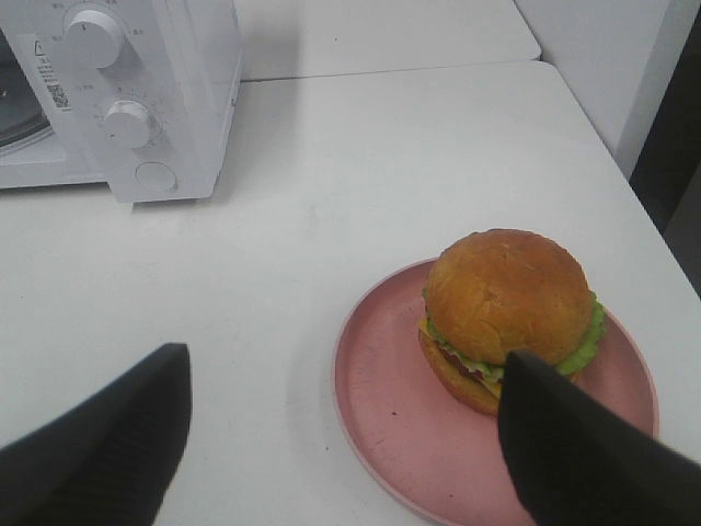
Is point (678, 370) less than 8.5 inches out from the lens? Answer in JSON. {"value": false}
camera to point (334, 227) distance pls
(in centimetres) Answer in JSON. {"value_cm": 50.3}
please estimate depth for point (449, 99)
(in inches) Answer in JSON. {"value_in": 24.8}
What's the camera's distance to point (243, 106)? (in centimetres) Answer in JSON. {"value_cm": 64.4}
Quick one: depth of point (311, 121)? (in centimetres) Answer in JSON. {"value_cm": 61.5}
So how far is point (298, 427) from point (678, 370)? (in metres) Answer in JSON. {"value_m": 0.268}
